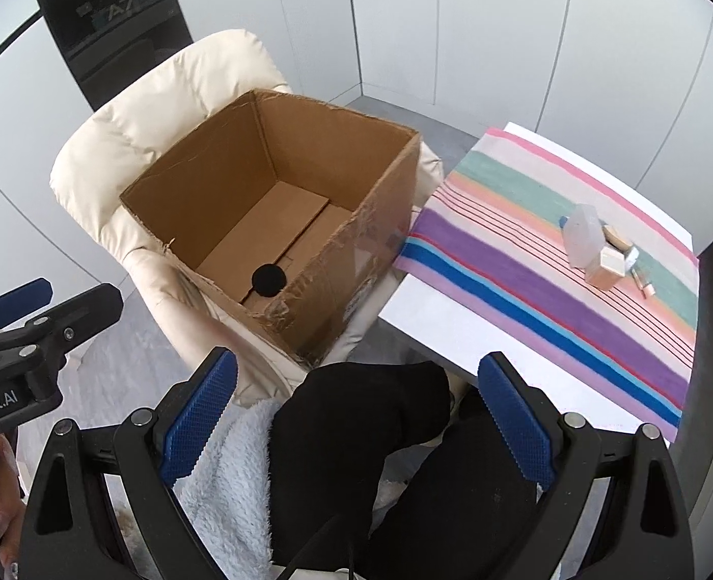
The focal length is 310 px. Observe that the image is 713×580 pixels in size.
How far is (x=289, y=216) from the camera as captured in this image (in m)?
0.536

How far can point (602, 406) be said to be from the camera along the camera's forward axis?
0.313m

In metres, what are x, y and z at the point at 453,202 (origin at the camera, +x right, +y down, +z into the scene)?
(0.157, -0.140, 0.476)

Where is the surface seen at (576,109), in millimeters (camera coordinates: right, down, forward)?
(762, -600, 746)

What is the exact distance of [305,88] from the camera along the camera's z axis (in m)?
1.114

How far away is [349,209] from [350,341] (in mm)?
225

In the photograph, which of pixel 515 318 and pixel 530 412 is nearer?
pixel 530 412

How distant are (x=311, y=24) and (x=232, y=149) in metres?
0.924

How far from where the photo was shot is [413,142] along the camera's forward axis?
12.16 inches

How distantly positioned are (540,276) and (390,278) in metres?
0.228

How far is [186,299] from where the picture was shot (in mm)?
413

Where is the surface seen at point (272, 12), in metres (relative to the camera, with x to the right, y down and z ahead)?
(-0.295, -0.955, 0.742)

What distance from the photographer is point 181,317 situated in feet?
1.157

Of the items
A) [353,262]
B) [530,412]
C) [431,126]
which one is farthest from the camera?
[431,126]

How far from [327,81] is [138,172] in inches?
42.02

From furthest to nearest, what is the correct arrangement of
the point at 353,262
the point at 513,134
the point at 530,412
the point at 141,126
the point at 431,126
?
the point at 431,126
the point at 513,134
the point at 141,126
the point at 353,262
the point at 530,412

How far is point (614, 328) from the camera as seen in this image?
35.4 cm

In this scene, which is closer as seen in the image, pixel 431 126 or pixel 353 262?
pixel 353 262

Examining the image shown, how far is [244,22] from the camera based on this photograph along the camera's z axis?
701 millimetres

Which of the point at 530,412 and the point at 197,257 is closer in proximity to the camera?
the point at 530,412

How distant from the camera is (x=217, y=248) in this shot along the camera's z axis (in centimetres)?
52.3

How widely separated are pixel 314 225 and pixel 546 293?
38.8 centimetres

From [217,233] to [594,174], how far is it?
75.7 centimetres
